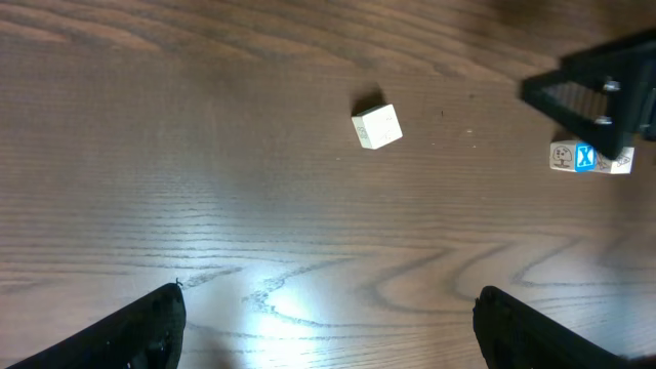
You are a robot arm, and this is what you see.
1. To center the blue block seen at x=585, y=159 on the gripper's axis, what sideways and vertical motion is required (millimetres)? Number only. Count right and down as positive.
(+274, +59)
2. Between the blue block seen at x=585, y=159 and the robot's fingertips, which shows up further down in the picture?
The robot's fingertips
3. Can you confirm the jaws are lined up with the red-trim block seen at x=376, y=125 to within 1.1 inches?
No
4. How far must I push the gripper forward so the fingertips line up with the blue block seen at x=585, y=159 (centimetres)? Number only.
26.0
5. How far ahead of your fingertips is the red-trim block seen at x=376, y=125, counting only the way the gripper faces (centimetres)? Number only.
20.5
